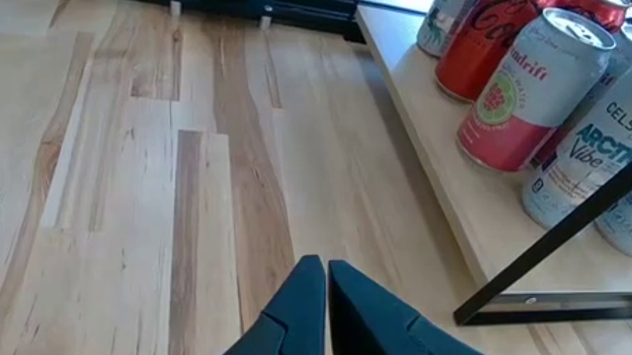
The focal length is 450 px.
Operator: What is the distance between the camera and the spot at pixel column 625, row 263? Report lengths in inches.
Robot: About 14.3 in
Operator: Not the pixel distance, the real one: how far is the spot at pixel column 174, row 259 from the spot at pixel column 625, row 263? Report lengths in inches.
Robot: About 13.6 in
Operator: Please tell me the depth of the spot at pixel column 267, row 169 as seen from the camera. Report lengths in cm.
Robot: About 39.1 cm
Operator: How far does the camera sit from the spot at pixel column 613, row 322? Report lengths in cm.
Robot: About 38.0 cm
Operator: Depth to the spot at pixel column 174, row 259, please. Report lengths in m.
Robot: About 0.303 m
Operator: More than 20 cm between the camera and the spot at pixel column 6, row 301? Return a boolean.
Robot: True
